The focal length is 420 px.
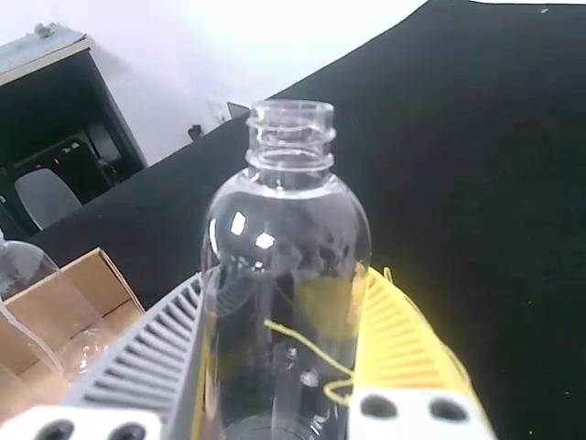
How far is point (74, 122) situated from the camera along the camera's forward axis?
1.405m

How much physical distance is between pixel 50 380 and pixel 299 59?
951 mm

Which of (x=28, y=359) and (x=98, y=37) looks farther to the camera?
(x=98, y=37)

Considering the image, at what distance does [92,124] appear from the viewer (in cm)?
145.8

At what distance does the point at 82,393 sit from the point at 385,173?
0.352 metres

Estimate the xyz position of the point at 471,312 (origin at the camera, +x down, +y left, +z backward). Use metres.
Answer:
(0.059, -0.114, -0.251)

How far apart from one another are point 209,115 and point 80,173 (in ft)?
1.772

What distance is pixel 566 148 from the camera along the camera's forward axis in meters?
0.355

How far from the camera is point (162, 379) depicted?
87mm

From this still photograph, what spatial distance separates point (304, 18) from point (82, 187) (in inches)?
34.06

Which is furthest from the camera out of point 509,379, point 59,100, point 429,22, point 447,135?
point 59,100

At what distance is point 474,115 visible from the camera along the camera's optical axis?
442mm

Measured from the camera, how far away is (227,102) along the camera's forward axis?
1464 mm

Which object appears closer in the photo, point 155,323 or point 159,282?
point 155,323

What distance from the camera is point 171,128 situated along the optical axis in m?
1.640

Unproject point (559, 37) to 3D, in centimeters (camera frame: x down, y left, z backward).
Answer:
(-23.3, -36.5, -54.5)

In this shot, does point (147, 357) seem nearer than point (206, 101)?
Yes

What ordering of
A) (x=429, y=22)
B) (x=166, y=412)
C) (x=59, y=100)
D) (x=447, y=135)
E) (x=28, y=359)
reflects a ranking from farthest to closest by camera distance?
(x=59, y=100) > (x=429, y=22) > (x=447, y=135) > (x=28, y=359) > (x=166, y=412)

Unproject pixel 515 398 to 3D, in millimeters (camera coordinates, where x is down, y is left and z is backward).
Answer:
(90, -115, -205)

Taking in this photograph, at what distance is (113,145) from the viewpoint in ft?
5.019

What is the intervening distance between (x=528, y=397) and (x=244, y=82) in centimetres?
124.1

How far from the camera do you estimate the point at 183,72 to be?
1.544m

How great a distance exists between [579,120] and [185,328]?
0.426 meters
